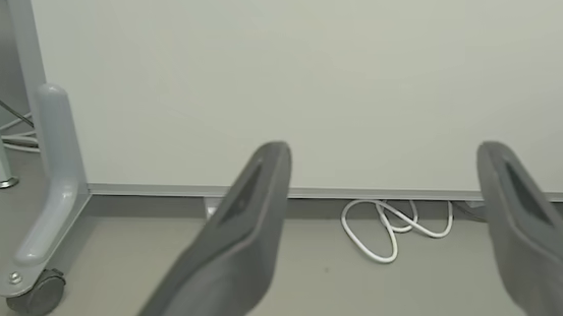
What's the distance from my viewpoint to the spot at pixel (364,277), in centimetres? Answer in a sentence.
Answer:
The depth of the spot at pixel (364,277) is 77.5 cm.
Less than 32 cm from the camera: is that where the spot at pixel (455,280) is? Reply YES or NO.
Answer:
NO
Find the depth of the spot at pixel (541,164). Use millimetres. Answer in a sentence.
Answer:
The camera is separated from the spot at pixel (541,164) by 775 mm.
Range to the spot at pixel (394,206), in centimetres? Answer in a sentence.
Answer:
The z-distance from the camera to the spot at pixel (394,206) is 91.0 cm.
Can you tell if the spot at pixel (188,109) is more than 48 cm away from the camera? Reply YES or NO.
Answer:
YES
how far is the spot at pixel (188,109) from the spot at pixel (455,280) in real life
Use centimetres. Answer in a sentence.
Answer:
Measured point to point, the spot at pixel (455,280) and the spot at pixel (188,109) are 48.2 cm apart.
